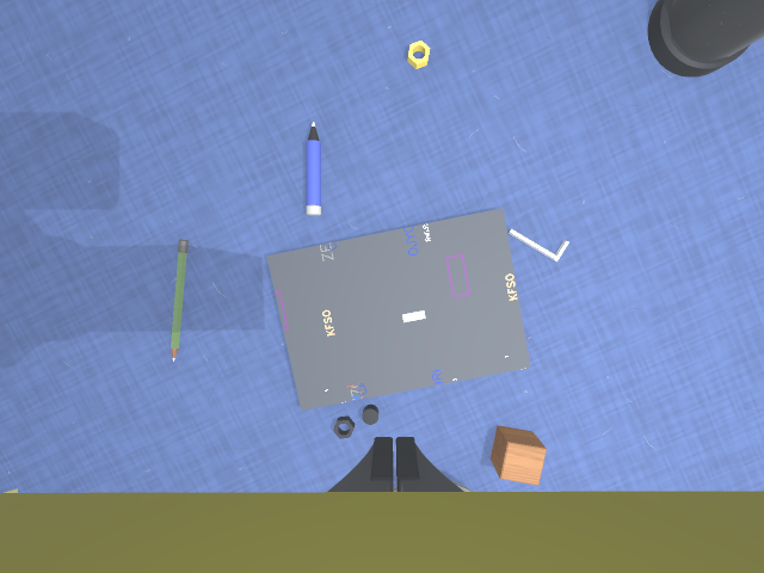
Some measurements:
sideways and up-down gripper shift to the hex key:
0.147m to the right; 0.065m up
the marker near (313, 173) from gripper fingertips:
0.309m
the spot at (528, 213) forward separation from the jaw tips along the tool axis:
0.283m
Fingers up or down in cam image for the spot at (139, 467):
Down
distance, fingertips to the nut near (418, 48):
0.378m
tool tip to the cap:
0.291m
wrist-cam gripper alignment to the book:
0.008m to the right; 0.002m up
